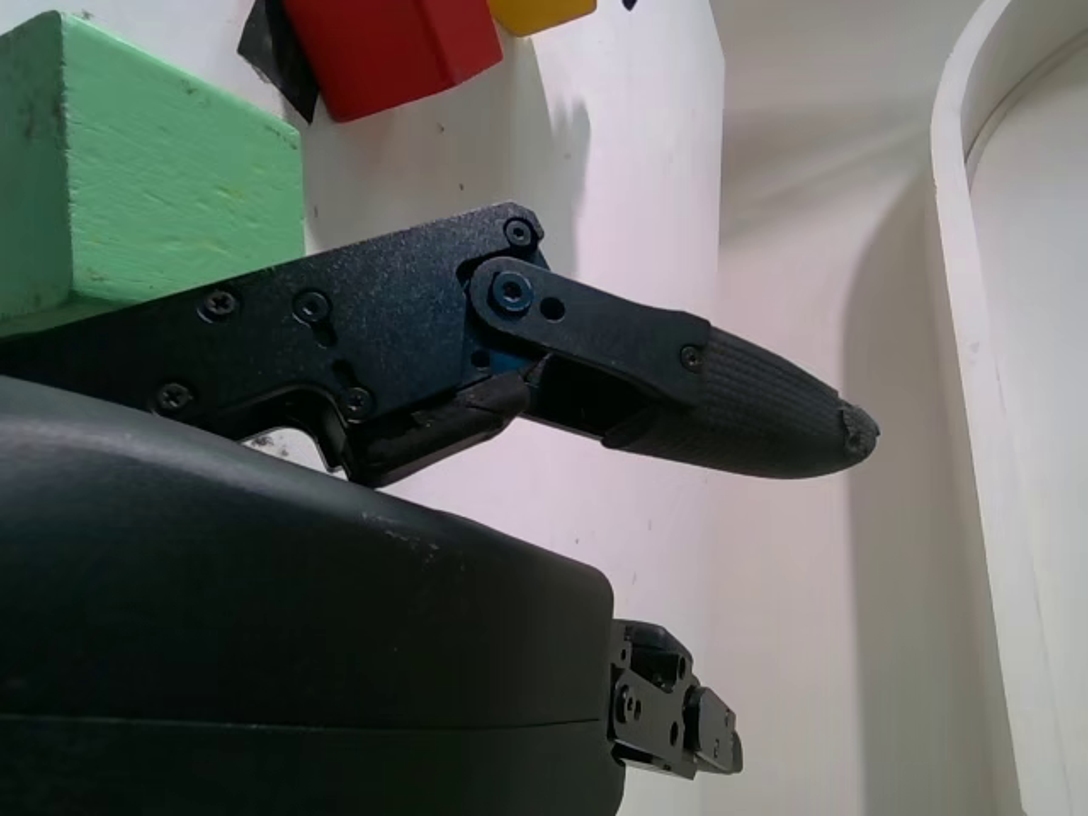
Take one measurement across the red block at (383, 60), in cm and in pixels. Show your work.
Physical size ~ 6.2 cm
Endpoints: (310, 60), (500, 60)
Size in pixels = 500 - 310 = 190 px
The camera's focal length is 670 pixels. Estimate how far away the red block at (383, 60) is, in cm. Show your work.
Distance from the camera = focal length * physical size / size in pixels = 670 * 6.2 / 190 = 21.9 cm
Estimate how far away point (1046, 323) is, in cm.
68.6
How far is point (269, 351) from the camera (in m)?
0.078
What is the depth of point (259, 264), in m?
0.130
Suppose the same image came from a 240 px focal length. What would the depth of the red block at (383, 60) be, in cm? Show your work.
Distance from the camera = focal length * physical size / size in pixels = 240 * 6.2 / 190 = 7.8 cm
